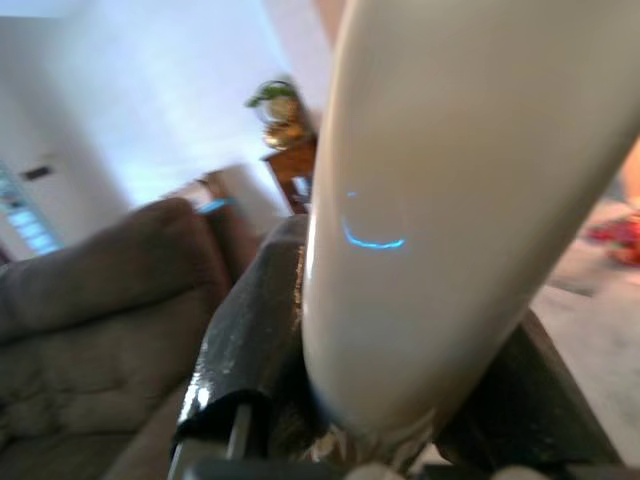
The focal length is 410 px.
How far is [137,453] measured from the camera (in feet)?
2.613

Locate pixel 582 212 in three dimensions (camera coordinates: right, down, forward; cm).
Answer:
(3.7, -0.3, 5.7)

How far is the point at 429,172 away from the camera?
5.6 centimetres

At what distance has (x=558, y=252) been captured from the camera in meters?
0.060

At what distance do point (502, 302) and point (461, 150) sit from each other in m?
0.024

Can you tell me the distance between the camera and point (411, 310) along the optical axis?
6.2 cm

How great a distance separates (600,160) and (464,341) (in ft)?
0.103

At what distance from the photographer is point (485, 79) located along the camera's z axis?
5.2 cm

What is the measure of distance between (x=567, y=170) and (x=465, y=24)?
2.3 centimetres

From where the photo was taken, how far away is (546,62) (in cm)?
5.0

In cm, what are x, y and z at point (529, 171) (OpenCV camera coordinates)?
(2.7, -0.9, 5.3)

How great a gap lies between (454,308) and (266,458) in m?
0.038

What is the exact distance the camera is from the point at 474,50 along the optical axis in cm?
5.2

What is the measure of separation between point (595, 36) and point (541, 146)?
0.044 feet

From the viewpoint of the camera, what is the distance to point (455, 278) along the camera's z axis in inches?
2.31

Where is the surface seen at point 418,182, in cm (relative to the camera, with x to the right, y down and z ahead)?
(1.4, -0.8, 5.7)

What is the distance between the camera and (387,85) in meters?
0.056
